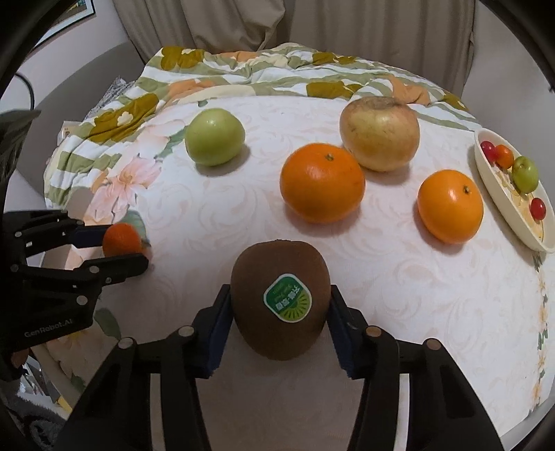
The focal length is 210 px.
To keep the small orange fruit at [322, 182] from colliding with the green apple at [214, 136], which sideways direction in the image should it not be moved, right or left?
left

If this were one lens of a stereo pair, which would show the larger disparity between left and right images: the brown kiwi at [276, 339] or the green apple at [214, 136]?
the brown kiwi

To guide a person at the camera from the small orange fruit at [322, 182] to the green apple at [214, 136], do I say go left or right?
left

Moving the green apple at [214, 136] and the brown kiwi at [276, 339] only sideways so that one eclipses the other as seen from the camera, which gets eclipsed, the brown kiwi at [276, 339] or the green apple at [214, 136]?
the green apple

